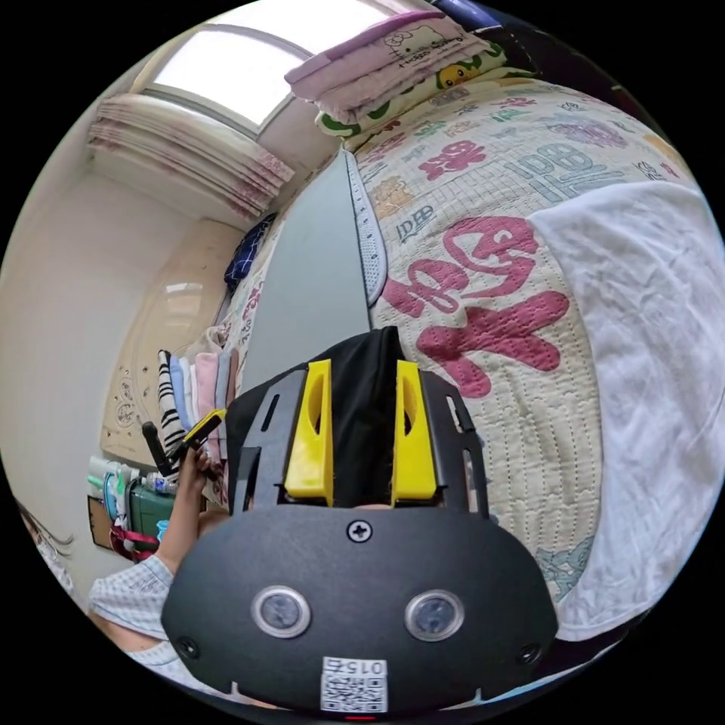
1. Find the distance between pixel (x=497, y=356) and the camera.
15.3 cm
2. I'd like to know the distance between pixel (x=337, y=244) and pixel (x=241, y=362).
47.5 cm
3. Tell me the distance from the viewpoint to pixel (x=517, y=505).
10.5 cm
4. What's the additional depth of pixel (x=241, y=362) compared with pixel (x=427, y=191)?
35.8 cm
5. Give the 3D distance separating pixel (x=273, y=444) and pixel (x=497, y=356).
16.9 cm
6. Would you say pixel (x=273, y=444) sits under 9 cm away from the camera? Return a boolean.
True
7. Need to know if pixel (x=531, y=482) is further from the camera than pixel (x=337, y=244). Return a boolean.
False
